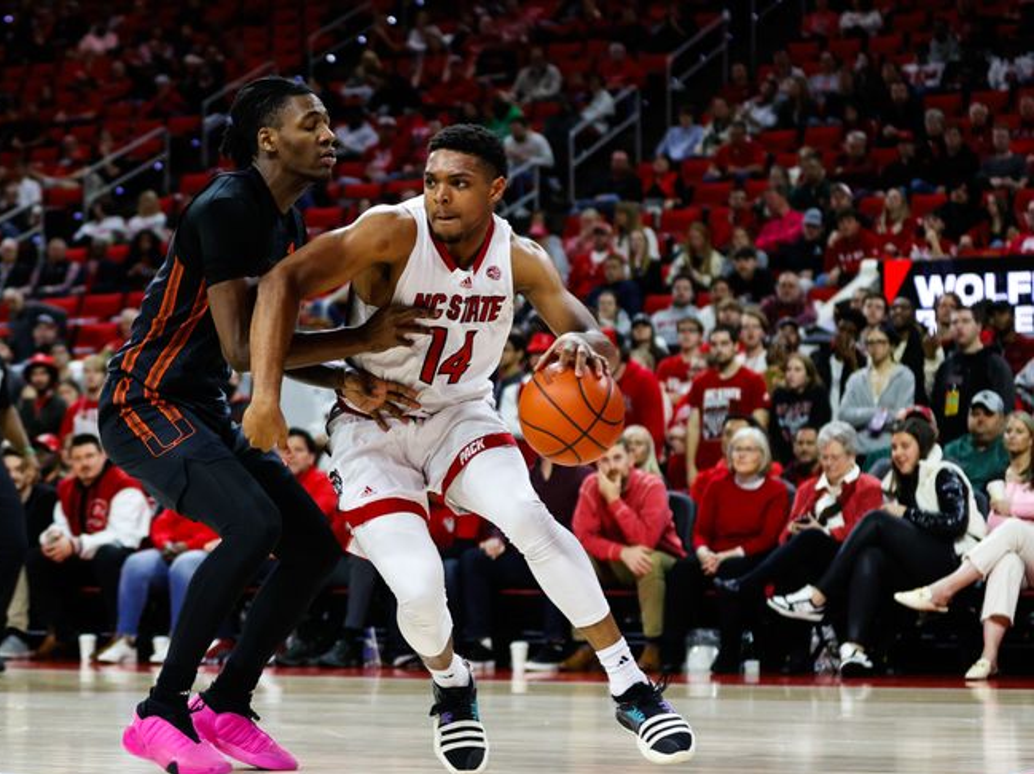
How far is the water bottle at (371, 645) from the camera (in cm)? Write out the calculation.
Endpoints: (371, 627), (372, 669)
Actual size ≈ 22.9 cm
Apparent size = √((372 - 371)² + (669 - 627)²) = 42 px
Focal length ≈ 1800 px
Distance from the camera = focal length × actual size / apparent size = 1800 × 22.9 / 42 = 981.4 cm
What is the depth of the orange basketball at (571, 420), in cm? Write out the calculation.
Endpoints: (517, 414), (625, 414)
Actual size ≈ 25.7 cm
Apparent size = 625 - 517 = 108 px
Distance from the camera = focal length × actual size / apparent size = 1800 × 25.7 / 108 = 428.3 cm
